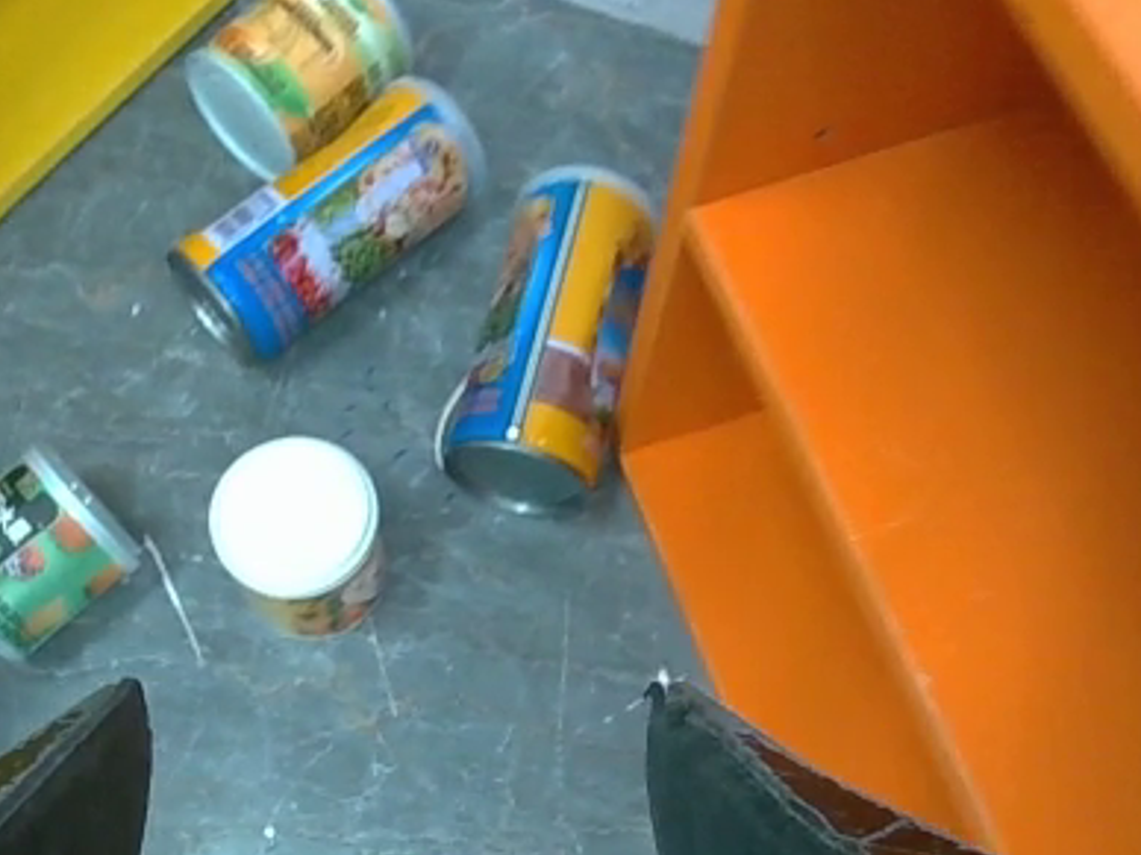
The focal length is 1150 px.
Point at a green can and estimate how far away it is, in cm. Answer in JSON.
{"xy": [33, 545], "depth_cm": 46.4}
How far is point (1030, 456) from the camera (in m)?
0.317
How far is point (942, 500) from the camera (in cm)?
31.5
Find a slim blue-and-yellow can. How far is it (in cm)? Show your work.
Position in the image: (354, 207)
Opposite edges: (296, 169), (375, 275)
Apparent size = √((375 - 296)² + (275 - 169)²) = 132 px
Real size ≈ 5.8 cm
Depth = focal length × real size / apparent size = 1150 × 5.8 / 132 = 50.5 cm
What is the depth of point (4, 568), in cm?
46.3
